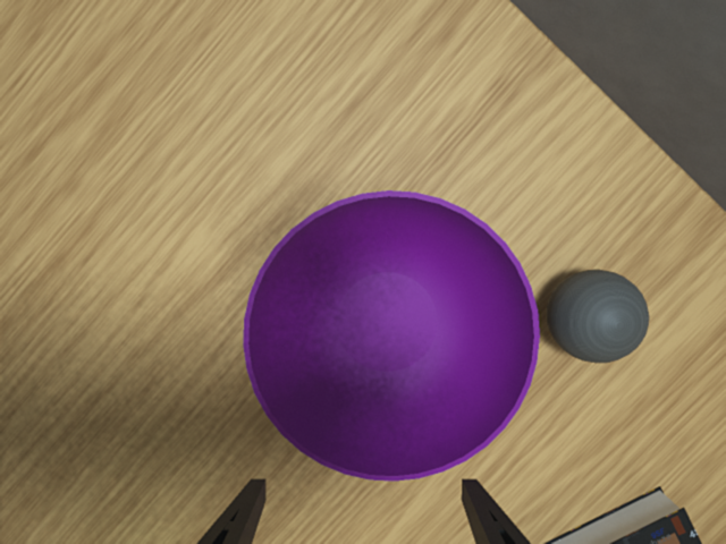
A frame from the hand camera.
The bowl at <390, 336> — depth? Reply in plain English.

The bowl at <390, 336> sits about 322 millimeters away.

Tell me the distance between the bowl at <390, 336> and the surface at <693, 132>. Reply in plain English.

About 785 millimeters.

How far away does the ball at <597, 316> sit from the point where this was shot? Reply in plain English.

Depth: 272 millimeters.

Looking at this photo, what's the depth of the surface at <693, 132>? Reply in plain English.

The camera is 837 millimeters from the surface at <693, 132>.

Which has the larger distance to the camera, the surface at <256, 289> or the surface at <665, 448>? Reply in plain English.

It's the surface at <665, 448>.

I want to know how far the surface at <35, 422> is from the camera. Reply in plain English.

Maybe 330 millimeters.

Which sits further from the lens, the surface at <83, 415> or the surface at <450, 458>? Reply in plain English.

The surface at <83, 415> lies farther out.

